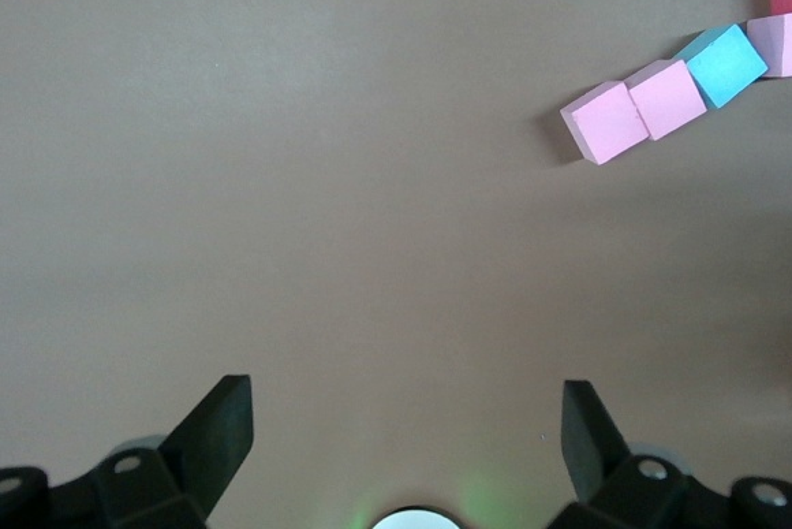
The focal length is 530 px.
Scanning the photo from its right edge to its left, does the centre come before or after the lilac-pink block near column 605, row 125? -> After
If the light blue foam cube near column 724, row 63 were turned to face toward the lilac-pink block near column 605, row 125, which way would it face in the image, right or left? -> Left
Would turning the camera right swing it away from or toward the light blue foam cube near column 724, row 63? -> Toward
